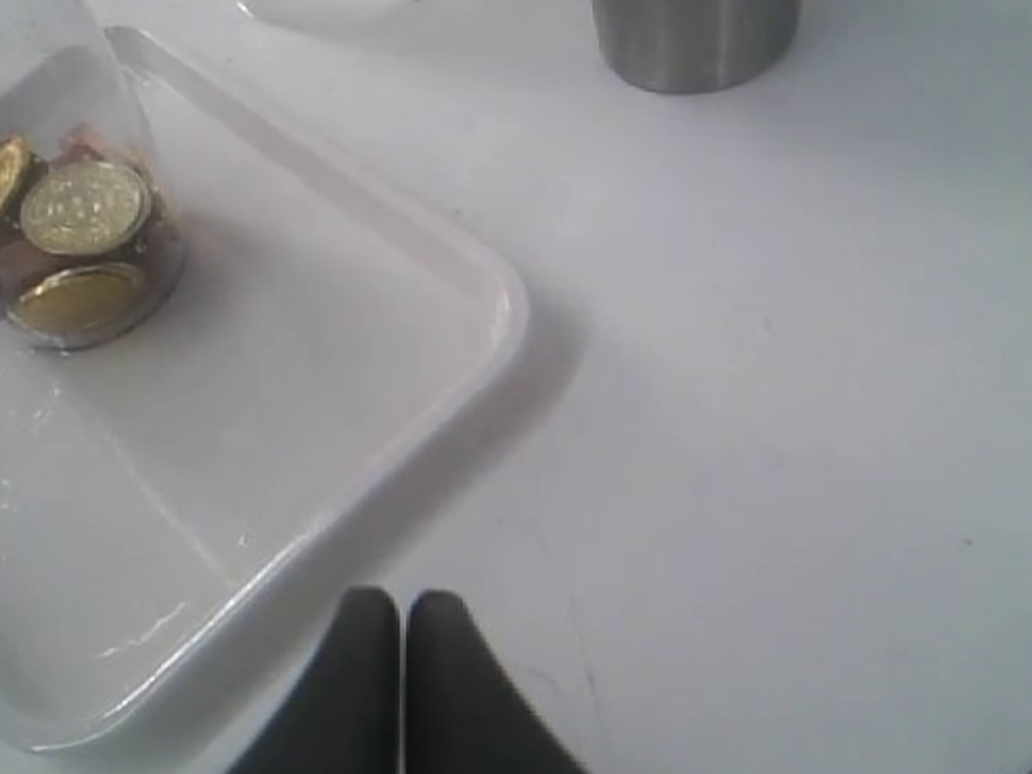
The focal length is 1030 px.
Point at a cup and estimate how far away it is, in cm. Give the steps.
Position in the image: (685, 26)
Opposite edges: (597, 28), (796, 28)
Apparent size = 796 - 597 = 199 px
Physical size ≈ 5.9 cm
Depth = focal length * physical size / apparent size = 1030 * 5.9 / 199 = 30.5 cm
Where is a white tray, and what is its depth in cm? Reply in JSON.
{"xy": [99, 507], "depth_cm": 29.6}
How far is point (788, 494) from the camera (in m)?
0.248
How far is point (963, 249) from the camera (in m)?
0.271
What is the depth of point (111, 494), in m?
0.297
